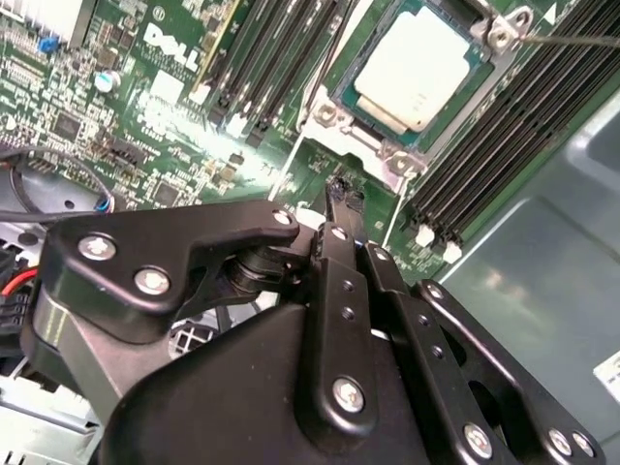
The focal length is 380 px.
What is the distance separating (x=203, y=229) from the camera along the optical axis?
0.091 m

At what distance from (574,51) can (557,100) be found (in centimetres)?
2.2

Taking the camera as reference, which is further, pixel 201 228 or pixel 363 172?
pixel 363 172

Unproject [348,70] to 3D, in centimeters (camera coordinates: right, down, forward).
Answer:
(1.8, -7.5, 17.9)

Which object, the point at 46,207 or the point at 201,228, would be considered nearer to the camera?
the point at 201,228

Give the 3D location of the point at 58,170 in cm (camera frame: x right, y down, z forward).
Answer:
(-13.6, -3.3, 20.6)

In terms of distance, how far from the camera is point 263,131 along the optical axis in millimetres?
182

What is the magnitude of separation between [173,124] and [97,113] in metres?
0.038

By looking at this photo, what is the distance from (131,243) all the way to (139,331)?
0.018 meters

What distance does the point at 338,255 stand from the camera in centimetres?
11.4

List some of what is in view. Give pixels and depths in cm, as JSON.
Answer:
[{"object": "green board", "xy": [146, 127], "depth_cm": 19.5}]

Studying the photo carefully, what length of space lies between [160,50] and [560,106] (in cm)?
19.6

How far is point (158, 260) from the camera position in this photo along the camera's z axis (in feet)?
0.244

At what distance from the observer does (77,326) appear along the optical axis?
65 millimetres

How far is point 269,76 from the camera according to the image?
0.180 meters

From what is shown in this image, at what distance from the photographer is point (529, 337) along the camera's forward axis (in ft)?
0.543

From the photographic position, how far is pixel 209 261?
0.094 metres

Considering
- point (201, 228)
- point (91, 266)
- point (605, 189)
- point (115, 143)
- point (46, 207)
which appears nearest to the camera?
point (91, 266)
